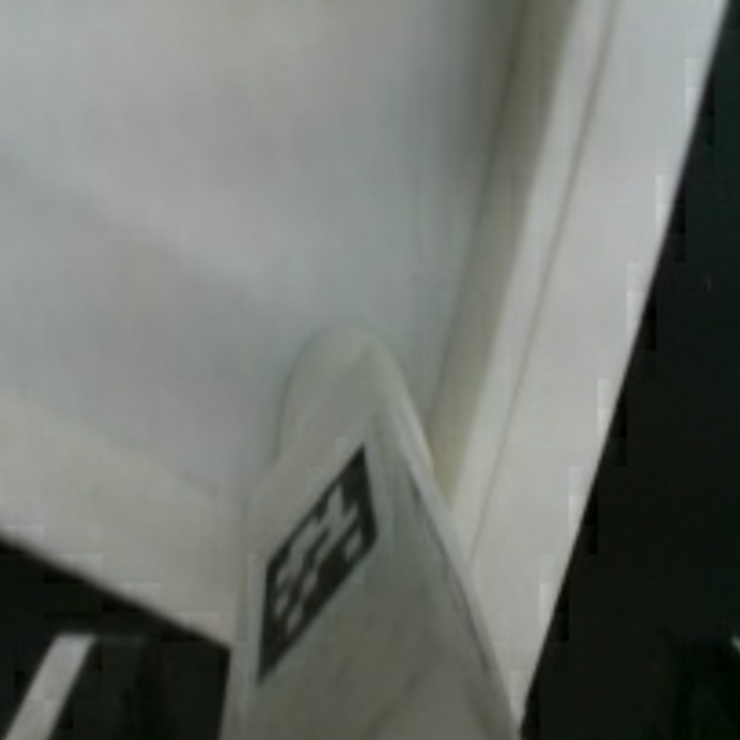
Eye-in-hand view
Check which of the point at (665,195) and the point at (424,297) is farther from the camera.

the point at (424,297)

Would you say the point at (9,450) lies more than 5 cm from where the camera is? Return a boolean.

true

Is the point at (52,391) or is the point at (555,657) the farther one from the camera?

the point at (555,657)

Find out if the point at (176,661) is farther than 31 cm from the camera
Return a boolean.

false

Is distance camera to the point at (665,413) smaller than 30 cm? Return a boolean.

true

